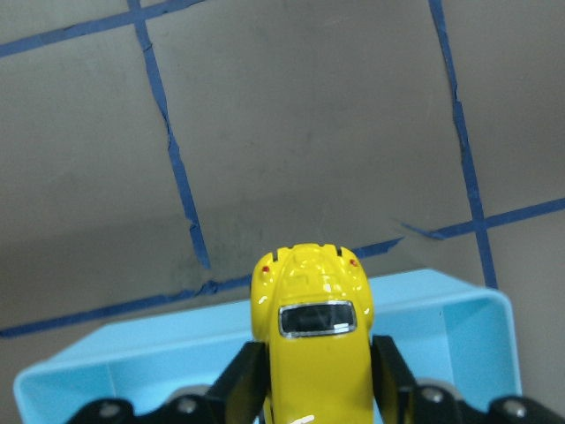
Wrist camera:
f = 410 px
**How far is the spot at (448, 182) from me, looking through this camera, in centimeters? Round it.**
34

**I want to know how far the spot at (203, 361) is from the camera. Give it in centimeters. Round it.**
36

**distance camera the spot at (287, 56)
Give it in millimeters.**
338

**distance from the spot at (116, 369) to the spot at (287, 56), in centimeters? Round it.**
31

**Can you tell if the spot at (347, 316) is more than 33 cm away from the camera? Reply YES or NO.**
NO

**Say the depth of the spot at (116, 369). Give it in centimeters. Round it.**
36

